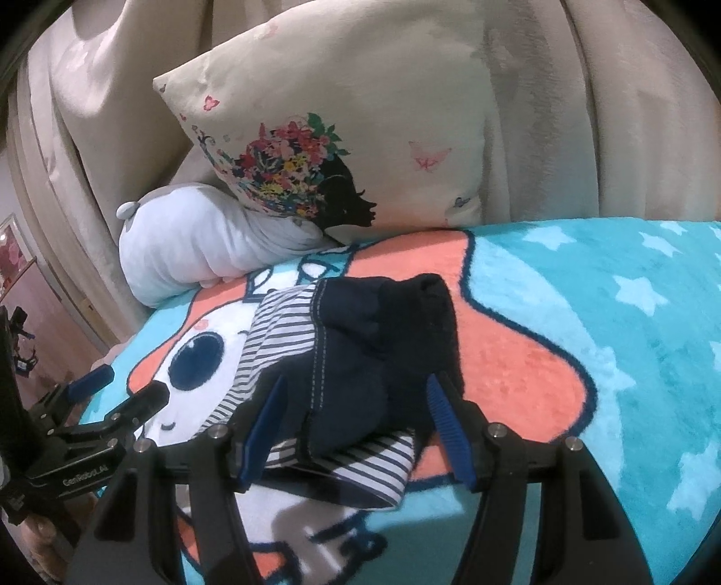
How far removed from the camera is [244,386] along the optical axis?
0.619 ft

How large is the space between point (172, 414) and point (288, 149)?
288 millimetres

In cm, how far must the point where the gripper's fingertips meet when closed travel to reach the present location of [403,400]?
2.4

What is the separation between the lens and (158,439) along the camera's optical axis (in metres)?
0.20

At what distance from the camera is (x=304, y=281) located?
32.1 centimetres

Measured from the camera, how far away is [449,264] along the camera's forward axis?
0.26 metres

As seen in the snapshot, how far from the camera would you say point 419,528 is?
102 mm

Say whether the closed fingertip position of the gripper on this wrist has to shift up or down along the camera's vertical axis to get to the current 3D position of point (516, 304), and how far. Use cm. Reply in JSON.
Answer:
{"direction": "up", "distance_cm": 3.5}

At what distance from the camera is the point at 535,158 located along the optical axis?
0.775 ft

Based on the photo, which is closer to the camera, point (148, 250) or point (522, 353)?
point (522, 353)

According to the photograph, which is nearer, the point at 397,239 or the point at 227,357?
the point at 227,357

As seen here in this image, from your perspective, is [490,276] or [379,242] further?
[379,242]

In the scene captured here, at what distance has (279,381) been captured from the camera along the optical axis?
106 mm

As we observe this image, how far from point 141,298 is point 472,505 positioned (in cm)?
61.9

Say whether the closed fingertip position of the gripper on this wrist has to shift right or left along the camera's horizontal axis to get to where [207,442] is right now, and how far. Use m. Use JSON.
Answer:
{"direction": "left", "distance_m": 0.047}

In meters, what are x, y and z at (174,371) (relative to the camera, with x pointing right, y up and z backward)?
(-0.224, -0.084, -0.277)

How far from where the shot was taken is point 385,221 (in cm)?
29.5

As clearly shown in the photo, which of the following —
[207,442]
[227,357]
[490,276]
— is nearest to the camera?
[207,442]

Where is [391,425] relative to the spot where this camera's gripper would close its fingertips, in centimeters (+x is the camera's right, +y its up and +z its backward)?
(1.6, -2.6, -0.1)

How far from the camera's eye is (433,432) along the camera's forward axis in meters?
0.15

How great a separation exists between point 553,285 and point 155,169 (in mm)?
621

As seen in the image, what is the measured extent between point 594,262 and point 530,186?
0.412ft

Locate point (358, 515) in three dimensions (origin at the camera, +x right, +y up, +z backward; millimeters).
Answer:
(0, -114, -116)

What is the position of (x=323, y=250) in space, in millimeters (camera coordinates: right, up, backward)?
(-46, 69, -361)

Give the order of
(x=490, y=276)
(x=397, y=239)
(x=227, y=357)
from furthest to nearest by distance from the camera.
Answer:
(x=397, y=239) → (x=227, y=357) → (x=490, y=276)

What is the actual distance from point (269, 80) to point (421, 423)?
0.934ft

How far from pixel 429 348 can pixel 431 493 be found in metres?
0.08
